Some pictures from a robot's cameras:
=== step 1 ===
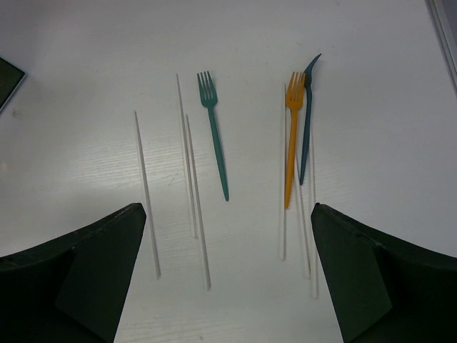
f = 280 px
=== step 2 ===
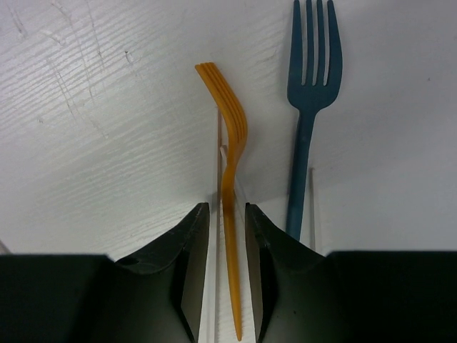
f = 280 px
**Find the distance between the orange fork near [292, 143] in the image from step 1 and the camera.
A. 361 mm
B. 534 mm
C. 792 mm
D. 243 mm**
A

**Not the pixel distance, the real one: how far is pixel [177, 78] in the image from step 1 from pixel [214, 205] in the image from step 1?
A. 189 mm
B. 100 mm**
A

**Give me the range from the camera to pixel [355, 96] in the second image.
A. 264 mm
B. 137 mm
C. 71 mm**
B

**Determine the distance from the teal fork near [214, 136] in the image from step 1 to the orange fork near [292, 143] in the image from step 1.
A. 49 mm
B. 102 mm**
B

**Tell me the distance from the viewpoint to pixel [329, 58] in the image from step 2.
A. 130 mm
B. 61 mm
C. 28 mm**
A

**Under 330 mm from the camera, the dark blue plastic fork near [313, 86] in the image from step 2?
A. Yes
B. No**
A

